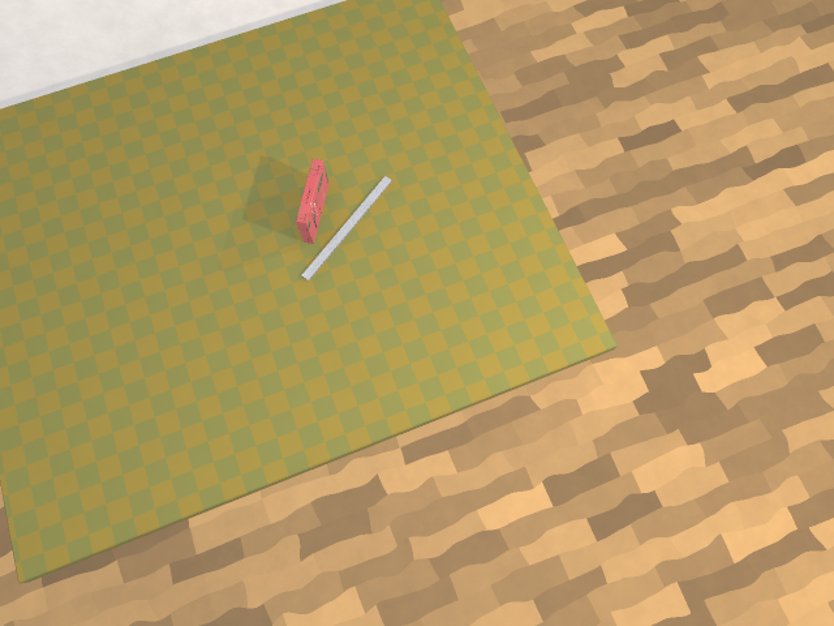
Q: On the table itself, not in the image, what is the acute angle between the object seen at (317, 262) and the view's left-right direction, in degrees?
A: roughly 54 deg
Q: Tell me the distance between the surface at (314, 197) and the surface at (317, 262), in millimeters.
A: roughly 107 mm
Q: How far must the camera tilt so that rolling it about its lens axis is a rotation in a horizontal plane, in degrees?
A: roughly 19 deg
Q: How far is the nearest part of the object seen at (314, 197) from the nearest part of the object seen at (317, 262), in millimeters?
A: roughly 21 mm
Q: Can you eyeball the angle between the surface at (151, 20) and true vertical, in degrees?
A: roughly 0 deg
